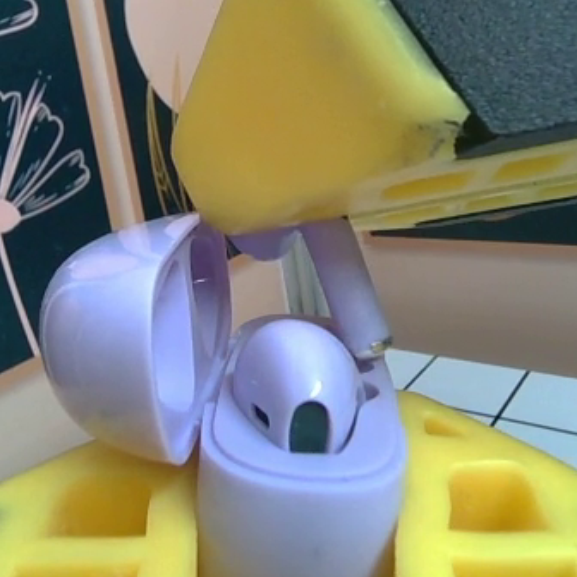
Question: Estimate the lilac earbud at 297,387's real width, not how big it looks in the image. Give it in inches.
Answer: It's about 0.5 in across.

